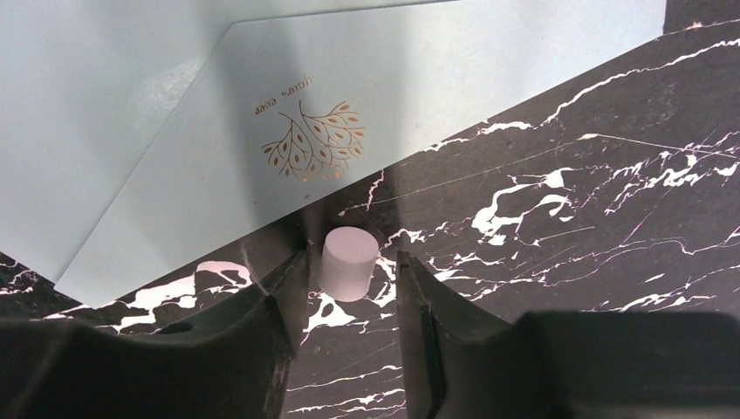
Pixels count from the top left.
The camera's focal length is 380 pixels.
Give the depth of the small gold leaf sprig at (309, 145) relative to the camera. 4.7in
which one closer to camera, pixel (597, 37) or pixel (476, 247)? pixel (597, 37)
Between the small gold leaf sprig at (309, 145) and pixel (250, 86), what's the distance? 1.0in
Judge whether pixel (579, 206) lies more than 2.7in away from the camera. yes
